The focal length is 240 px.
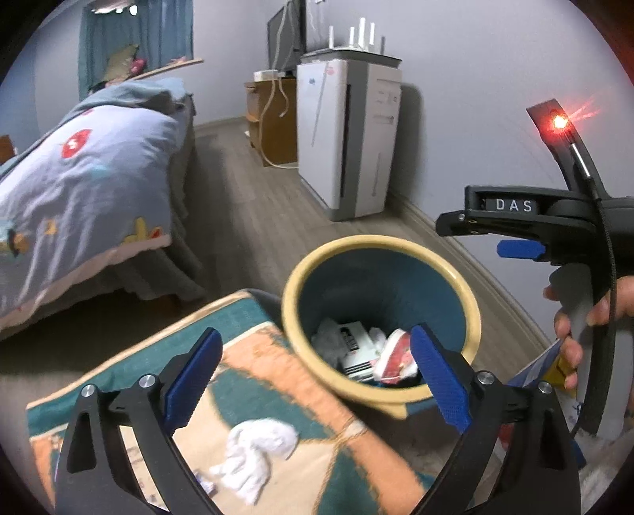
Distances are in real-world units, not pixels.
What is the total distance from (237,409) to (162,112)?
2.295 ft

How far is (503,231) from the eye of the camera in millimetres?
111

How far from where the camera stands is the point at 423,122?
2.146ft

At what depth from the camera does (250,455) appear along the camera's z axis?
0.561 ft

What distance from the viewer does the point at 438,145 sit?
63.9 centimetres

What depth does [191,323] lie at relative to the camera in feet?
0.941

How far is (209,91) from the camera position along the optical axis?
6.705 ft

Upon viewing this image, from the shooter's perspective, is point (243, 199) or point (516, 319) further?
point (243, 199)

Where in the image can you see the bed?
(79, 178)

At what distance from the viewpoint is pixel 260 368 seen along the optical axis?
0.251 meters

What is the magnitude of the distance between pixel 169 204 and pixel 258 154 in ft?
4.146

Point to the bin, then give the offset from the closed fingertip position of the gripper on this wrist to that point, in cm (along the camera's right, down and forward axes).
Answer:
(380, 254), offset (10.3, -4.7, 25.6)

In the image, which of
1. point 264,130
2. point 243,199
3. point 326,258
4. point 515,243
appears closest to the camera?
point 515,243

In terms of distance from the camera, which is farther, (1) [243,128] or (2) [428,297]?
(1) [243,128]

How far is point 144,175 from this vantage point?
0.942 ft

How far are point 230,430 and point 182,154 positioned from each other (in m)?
1.088

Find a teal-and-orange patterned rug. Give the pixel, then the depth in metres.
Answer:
(254,376), 0.243 metres

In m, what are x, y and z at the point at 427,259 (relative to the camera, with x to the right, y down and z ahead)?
(0.172, -0.004, 0.355)

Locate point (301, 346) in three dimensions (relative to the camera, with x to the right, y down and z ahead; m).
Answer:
(-0.016, 0.088, 0.243)

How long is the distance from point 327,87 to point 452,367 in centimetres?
77.7
